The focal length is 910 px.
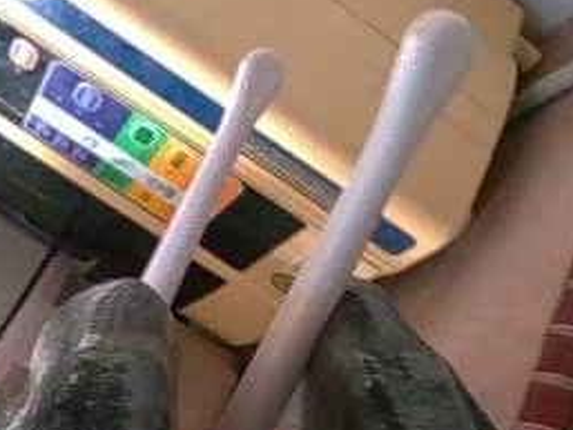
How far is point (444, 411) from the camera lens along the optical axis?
7.2 centimetres

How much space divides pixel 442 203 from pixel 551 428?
4.25 inches

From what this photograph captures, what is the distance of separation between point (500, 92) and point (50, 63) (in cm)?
19.5

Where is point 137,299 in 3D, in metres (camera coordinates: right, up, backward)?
(-0.015, -0.008, -0.086)

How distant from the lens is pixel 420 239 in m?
0.372

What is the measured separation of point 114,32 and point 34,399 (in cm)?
28.9

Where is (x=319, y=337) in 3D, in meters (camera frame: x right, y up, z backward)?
(0.003, -0.012, -0.089)

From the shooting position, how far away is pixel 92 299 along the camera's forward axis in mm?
88

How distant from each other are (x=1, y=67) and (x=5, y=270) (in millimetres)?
169

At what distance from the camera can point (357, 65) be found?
0.374 meters

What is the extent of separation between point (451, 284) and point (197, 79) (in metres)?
0.143

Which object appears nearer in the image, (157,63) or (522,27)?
(157,63)

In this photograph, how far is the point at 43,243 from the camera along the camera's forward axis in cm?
53.7

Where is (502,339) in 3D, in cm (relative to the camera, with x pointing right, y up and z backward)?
(7.8, -4.6, -33.6)

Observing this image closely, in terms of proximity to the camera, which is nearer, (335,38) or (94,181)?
(335,38)

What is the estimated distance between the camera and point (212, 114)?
1.177 ft

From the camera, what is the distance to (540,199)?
1.228ft

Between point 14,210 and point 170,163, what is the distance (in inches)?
6.68

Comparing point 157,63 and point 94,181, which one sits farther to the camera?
point 94,181

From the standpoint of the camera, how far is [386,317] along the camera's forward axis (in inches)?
3.46

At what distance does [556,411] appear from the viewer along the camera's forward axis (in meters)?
0.297
